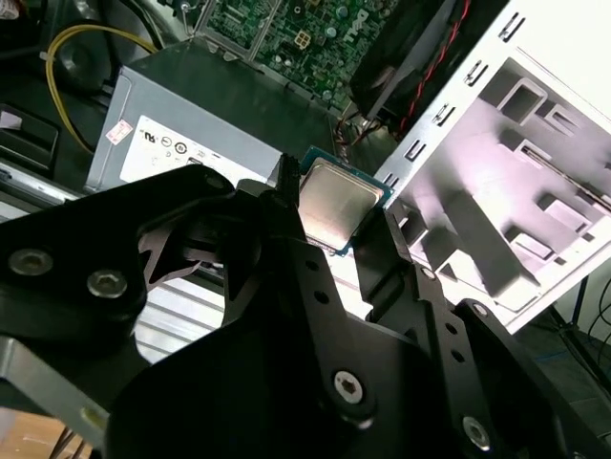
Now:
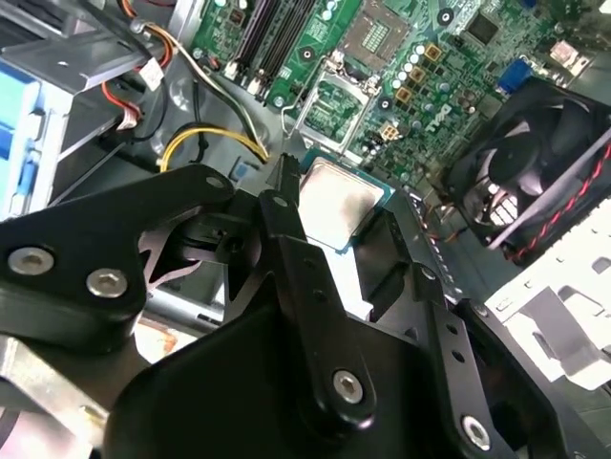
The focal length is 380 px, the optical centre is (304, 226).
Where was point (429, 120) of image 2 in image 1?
[346, 28]
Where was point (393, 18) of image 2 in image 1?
out of view
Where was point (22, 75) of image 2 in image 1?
out of view
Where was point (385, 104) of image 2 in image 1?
[297, 10]
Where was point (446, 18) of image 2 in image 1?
out of view
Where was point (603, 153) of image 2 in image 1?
out of view
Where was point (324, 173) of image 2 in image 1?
moved
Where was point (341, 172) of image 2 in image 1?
moved
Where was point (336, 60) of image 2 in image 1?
out of view
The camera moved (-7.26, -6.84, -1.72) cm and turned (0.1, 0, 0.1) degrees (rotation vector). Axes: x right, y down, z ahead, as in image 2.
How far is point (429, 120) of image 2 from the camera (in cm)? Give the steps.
Same point in image 1: (346, 28)
Lens distortion: small
Corrected for the turn = (346, 28) rotated by (-0.1, 0, -0.1) degrees = (346, 29)
Shift in y = 29 − 120 = -91 px
Pixels from centre = 29 − 226 = -197 px
Depth = (focal length × move down − pixels from centre × move ahead) ÷ shift = (380 × (-6.84) − (-197) × (-1.72)) ÷ (-91) = (-2599.2 − 338.84) ÷ (-91) = -2938.04 ÷ (-91) = 32.3 cm
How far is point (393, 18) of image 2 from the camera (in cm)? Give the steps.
Same point in image 1: out of view, so can't triangulate
Depth ≈ 27.8 cm
